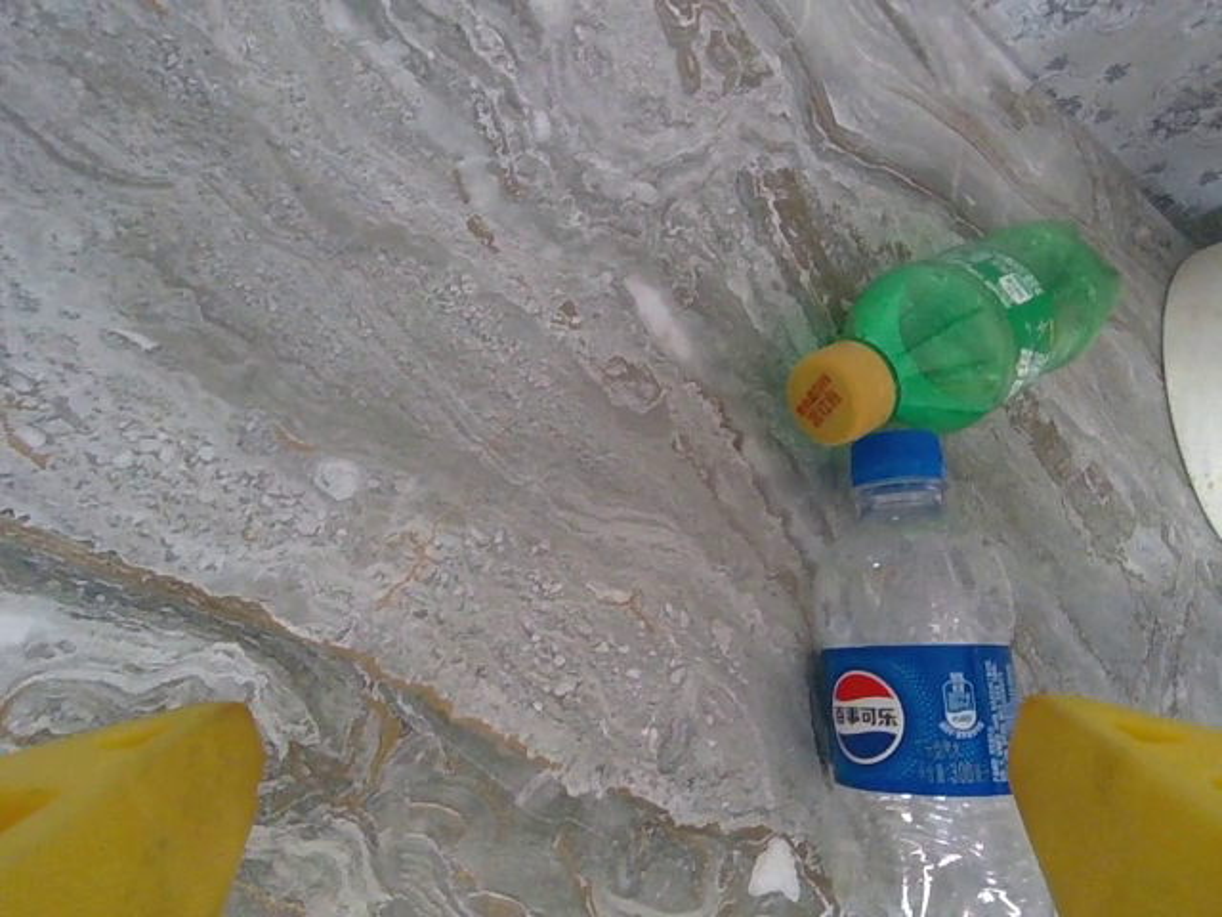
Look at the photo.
[request] If this photo were flipped left to right, which half would the yellow screw cap at (842, 386) appear in, left or right?
[reply] left
[request] If this photo were printed mirror-reversed across a two-page spread, which page would the green bottle at (957, 329) be on, left or right?
[reply] left
[request] If a lid made to fit the green bottle at (957, 329) were put over the yellow screw cap at (842, 386), would it be too small?
[reply] no
[request] When resizing the outline of the yellow screw cap at (842, 386) to match the green bottle at (957, 329), would a scale factor below 1 be an error?
[reply] yes
